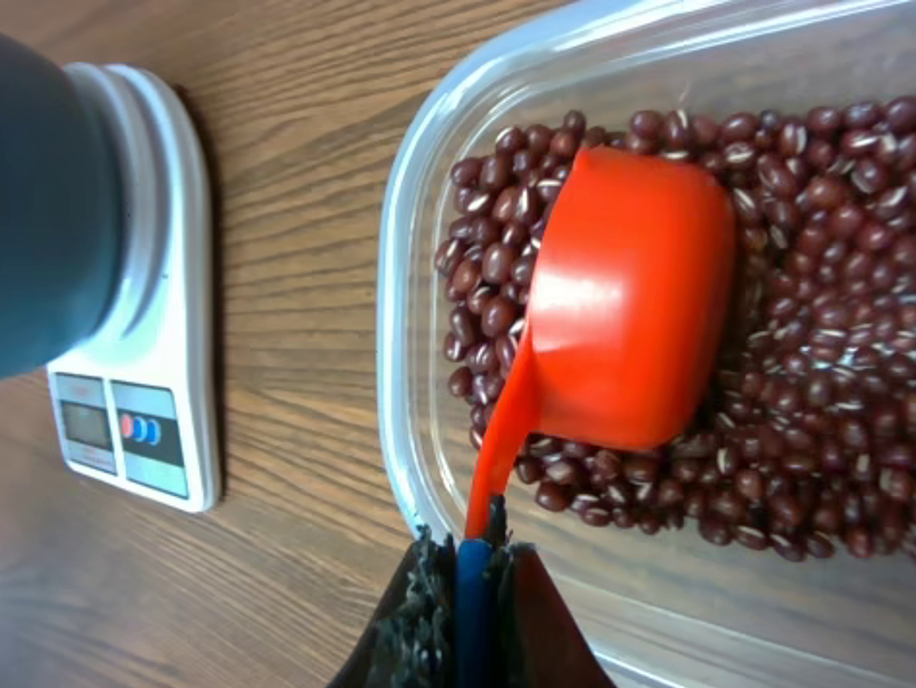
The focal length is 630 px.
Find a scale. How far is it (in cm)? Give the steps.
Location: (134, 378)
Endpoints: (121, 66), (137, 493)
Span in the image = √((137 - 121)² + (493 - 66)²) = 427 px
Physical span ≈ 21.4 cm
Depth = focal length × physical span / span in the image = 630 × 21.4 / 427 = 31.6 cm
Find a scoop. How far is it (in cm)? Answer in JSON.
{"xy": [628, 299], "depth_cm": 11.6}
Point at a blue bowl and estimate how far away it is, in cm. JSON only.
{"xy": [0, 202], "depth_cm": 22.3}
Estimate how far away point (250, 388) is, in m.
0.29
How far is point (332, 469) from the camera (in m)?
0.26
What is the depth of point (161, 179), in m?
0.28
